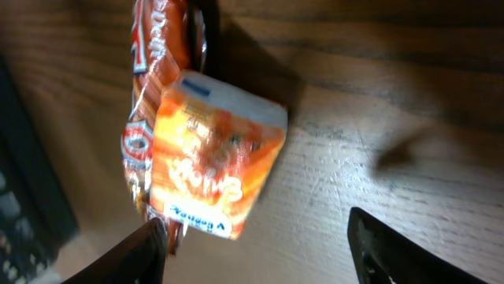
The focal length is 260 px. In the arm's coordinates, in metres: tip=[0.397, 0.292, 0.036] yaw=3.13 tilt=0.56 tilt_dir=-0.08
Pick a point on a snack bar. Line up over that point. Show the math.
Snack bar: pixel (158, 47)
Spot straight below the gripper: (294, 184)
Error right in the image ~ -0.052 m
Error up in the image ~ 0.063 m
Image right, in the arm's axes = (cos(yaw), sin(yaw)) = (cos(3.13), sin(3.13)) = (-1.000, 0.012)
Image up, in the arm's axes = (-sin(yaw), cos(yaw)) = (-0.012, -1.000)
Move = error right * image right + error up * image up = -0.052 * (-1.000, 0.012) + 0.063 * (-0.012, -1.000) = (0.051, -0.064) m
New position = tip + move = (0.397, 0.292) + (0.051, -0.064) = (0.448, 0.228) m
Distance to move = sqrt(0.051**2 + (-0.064)**2) = 0.082 m
Lined up before moving (within 0.02 m)? 0.082 >= 0.02, so no
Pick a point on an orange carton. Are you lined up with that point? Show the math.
Orange carton: pixel (213, 166)
Spot straight below the gripper: (294, 184)
Error right in the image ~ -0.020 m
Error up in the image ~ 0.020 m
Image right, in the arm's axes = (cos(yaw), sin(yaw)) = (cos(3.13), sin(3.13)) = (-1.000, 0.012)
Image up, in the arm's axes = (-sin(yaw), cos(yaw)) = (-0.012, -1.000)
Move = error right * image right + error up * image up = -0.020 * (-1.000, 0.012) + 0.020 * (-0.012, -1.000) = (0.020, -0.020) m
New position = tip + move = (0.397, 0.292) + (0.020, -0.020) = (0.417, 0.272) m
Distance to move = sqrt(0.020**2 + (-0.020)**2) = 0.028 m
Lined up (within 0.02 m)? 0.028 >= 0.02, so no
